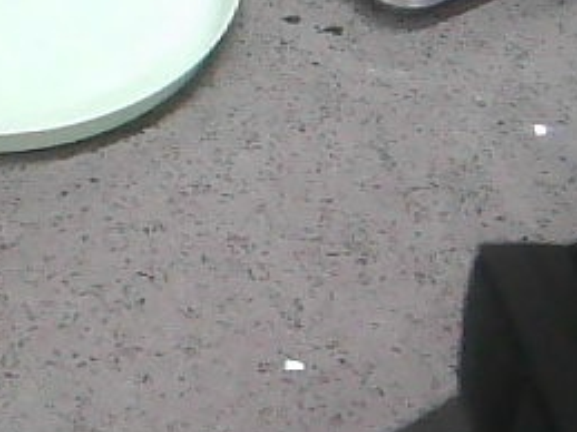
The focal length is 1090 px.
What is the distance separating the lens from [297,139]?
0.39 metres

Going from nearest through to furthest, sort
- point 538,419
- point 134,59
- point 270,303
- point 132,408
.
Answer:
point 538,419 < point 132,408 < point 270,303 < point 134,59

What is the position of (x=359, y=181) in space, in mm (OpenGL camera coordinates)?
(25, 12, -381)

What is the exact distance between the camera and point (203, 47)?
0.39 m

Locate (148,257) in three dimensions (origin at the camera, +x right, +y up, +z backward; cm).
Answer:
(-4.5, -1.3, -35.4)

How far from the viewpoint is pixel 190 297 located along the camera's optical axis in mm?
346

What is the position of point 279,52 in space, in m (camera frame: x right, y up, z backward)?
(-0.003, 0.063, -0.418)

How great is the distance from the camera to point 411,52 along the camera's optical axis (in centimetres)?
42.7

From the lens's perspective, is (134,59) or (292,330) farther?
(134,59)

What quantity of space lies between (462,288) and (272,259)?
0.06m

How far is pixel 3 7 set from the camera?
411 mm

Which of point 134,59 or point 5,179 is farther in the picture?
point 134,59

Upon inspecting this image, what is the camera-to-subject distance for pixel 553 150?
400 millimetres

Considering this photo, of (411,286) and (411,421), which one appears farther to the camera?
(411,286)

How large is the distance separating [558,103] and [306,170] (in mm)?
104

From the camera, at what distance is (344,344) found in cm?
34.1

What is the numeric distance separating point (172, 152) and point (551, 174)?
133 millimetres

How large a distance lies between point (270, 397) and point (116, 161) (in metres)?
0.10

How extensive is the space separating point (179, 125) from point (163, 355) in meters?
0.09

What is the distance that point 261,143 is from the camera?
1.271 ft

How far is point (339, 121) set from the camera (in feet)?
1.31

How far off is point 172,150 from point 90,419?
0.337 ft

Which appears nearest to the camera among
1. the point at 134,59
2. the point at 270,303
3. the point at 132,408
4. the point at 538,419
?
the point at 538,419
